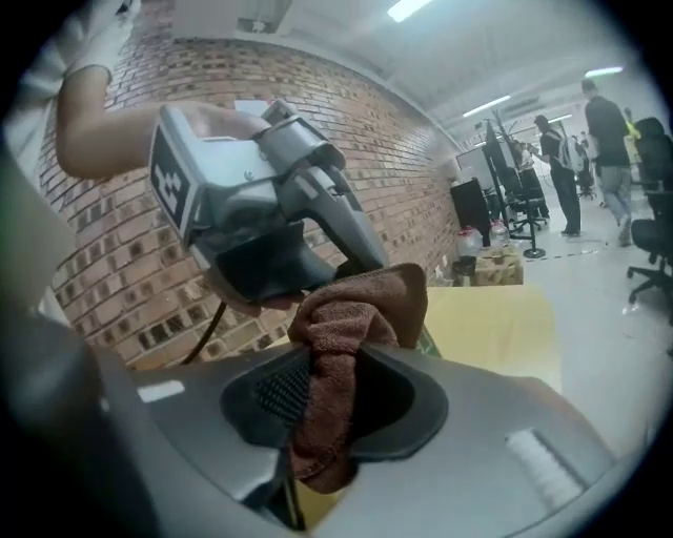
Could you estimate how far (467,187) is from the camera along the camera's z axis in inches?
64.59

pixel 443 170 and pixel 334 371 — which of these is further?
pixel 443 170

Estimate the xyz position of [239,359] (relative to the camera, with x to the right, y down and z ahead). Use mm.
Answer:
(-49, 49, 66)

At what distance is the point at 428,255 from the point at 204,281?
52.67 inches

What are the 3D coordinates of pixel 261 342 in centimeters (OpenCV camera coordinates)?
(-24.1, 25.3, 44.9)

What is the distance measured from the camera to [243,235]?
0.108 m

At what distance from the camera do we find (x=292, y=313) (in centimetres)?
52.1

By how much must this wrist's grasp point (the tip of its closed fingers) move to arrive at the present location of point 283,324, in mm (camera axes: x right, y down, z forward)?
(-171, 152, 391)

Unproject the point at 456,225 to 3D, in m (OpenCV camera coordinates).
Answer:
(1.589, -0.498, 1.781)

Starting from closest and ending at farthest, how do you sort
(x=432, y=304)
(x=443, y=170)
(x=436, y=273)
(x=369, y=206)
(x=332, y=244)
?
(x=432, y=304) → (x=332, y=244) → (x=369, y=206) → (x=436, y=273) → (x=443, y=170)

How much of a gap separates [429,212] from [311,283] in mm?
1474

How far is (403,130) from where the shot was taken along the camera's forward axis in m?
1.246

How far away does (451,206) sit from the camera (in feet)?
5.740

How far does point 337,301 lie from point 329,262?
0.518 m

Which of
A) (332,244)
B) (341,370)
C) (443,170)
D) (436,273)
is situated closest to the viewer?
(341,370)

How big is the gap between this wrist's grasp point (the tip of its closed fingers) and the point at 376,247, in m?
0.076

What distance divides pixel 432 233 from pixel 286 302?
4.733 ft

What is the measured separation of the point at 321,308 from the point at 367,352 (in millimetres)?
42

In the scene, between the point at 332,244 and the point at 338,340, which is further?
the point at 332,244

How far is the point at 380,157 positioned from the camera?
922 millimetres

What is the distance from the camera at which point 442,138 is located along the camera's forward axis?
2.409 meters

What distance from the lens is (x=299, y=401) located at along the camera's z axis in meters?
0.080

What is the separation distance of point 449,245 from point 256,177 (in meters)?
1.881

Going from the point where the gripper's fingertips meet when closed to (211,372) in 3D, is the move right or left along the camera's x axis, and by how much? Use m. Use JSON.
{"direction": "left", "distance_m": 0.045}

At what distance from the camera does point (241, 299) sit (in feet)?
0.344

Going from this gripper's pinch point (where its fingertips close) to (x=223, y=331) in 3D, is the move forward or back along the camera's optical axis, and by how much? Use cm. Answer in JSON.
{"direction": "forward", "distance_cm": 28.4}

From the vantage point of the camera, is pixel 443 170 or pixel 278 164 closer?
pixel 278 164
